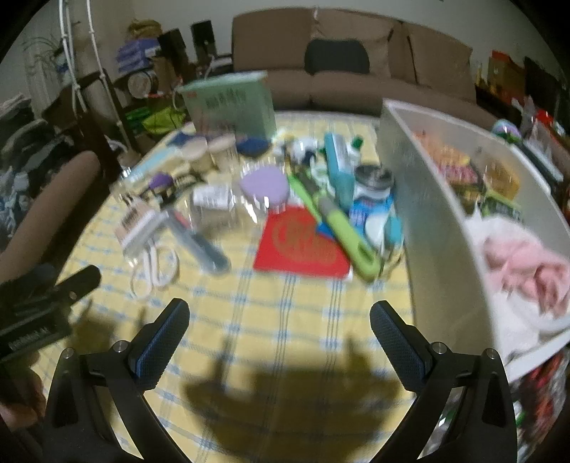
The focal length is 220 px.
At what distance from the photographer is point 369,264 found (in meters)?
0.191

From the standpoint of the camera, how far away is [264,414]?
0.133m

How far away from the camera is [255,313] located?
19.3 cm

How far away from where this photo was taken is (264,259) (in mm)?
228

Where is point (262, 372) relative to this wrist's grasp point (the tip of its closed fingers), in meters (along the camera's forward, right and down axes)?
(0.028, -0.016, 0.077)

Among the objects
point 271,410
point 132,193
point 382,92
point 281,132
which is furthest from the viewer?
point 382,92

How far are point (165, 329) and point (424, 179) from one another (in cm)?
22.6

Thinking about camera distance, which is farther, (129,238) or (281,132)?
(281,132)

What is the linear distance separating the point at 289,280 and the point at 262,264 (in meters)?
0.033

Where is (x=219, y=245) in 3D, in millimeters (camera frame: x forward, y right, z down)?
(247, -70, 10)

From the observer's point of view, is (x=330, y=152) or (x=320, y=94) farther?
(x=320, y=94)

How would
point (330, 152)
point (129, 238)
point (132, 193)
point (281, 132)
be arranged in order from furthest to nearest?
1. point (281, 132)
2. point (132, 193)
3. point (330, 152)
4. point (129, 238)

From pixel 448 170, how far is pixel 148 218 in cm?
42.4

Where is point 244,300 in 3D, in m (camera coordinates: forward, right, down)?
(0.202, -0.034, 0.061)

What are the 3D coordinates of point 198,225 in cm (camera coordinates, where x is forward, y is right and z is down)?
(25.3, -9.8, -1.3)

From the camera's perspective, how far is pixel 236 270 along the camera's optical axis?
22.4 centimetres

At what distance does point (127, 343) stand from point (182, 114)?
1405mm

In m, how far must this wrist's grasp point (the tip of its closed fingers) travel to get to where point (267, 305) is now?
0.075

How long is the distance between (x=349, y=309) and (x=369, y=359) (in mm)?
52

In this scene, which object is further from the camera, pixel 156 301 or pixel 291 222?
pixel 291 222

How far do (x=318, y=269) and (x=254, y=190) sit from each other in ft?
0.441

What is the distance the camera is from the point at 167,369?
0.518ft

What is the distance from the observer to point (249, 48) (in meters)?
1.091

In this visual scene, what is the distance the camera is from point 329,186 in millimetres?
260

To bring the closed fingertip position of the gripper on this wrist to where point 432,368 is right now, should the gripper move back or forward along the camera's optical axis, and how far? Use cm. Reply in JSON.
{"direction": "back", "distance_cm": 7.6}

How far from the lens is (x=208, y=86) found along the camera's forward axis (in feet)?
1.056

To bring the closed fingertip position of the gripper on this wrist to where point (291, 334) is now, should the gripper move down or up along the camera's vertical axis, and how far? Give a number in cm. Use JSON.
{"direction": "down", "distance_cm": 4.8}
